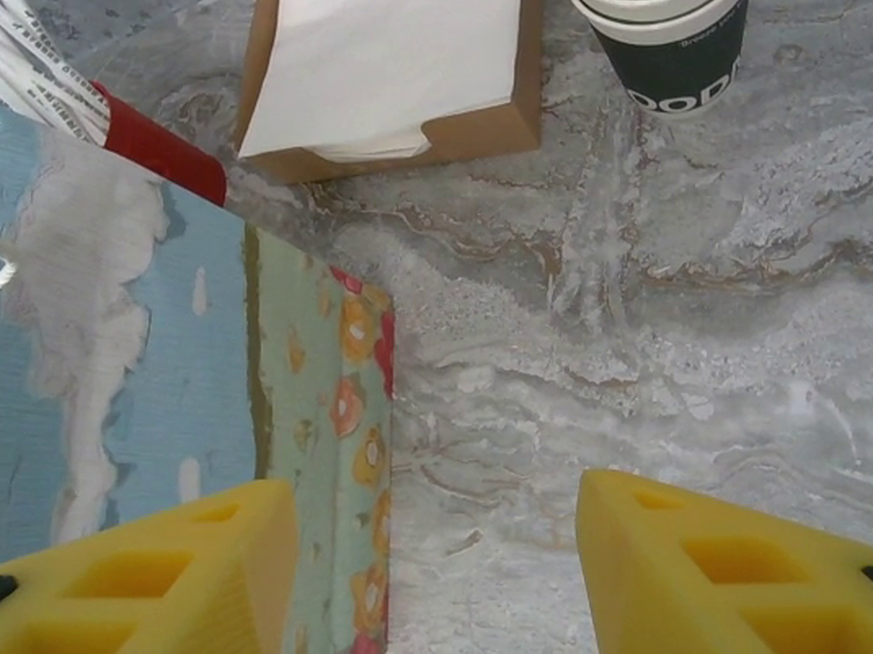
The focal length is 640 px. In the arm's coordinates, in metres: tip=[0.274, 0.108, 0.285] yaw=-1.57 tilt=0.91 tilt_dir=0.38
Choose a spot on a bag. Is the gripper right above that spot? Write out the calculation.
Bag: at (167, 356)
Spot straight below the gripper: (669, 511)
Gap right in the picture ≈ -0.146 m
Gap up in the picture ≈ 0.056 m
Picture right, in the arm's axes = (cos(yaw), sin(yaw)) = (cos(-1.57), sin(-1.57)) = (0.001, -1.000)
Picture up, in the arm's axes = (-sin(yaw), cos(yaw)) = (1.000, 0.001)
Move = gap right × picture right + gap up × picture up = -0.146 × (0.001, -1.000) + 0.056 × (1.000, 0.001) = (0.056, 0.146) m
New position = tip + move = (0.274, 0.108) + (0.056, 0.146) = (0.330, 0.254) m
Length of the move = √(0.056² + 0.146²) = 0.156 m
Lined up (within 0.02 m)? 0.156 ≥ 0.02, so no
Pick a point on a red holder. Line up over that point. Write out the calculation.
Red holder: at (137, 139)
Spot straight below the gripper: (669, 511)
Gap right in the picture ≈ -0.304 m
Gap up in the picture ≈ 0.249 m
Picture right, in the arm's axes = (cos(yaw), sin(yaw)) = (cos(-1.57), sin(-1.57)) = (0.001, -1.000)
Picture up, in the arm's axes = (-sin(yaw), cos(yaw)) = (1.000, 0.001)
Move = gap right × picture right + gap up × picture up = -0.304 × (0.001, -1.000) + 0.249 × (1.000, 0.001) = (0.249, 0.304) m
New position = tip + move = (0.274, 0.108) + (0.249, 0.304) = (0.523, 0.412) m
Length of the move = √(0.249² + 0.304²) = 0.393 m
Lined up before moving (within 0.02 m)? 0.393 ≥ 0.02, so no
